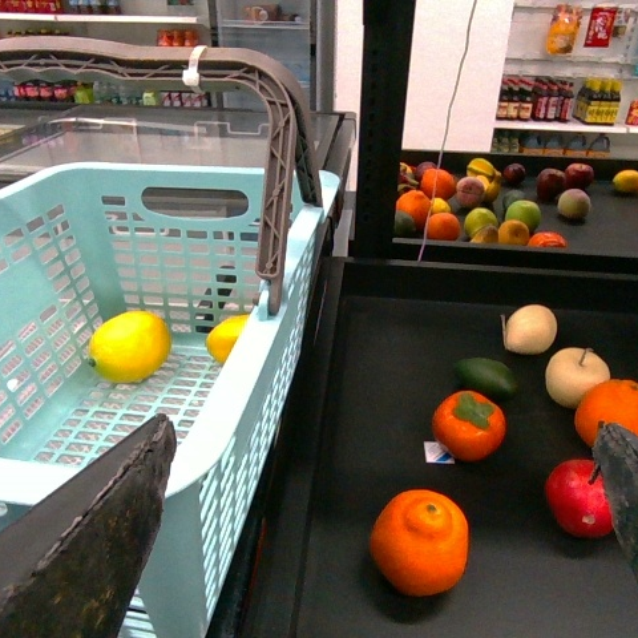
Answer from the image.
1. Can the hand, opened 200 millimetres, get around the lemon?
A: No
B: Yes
B
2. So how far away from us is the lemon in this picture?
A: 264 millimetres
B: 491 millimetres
B
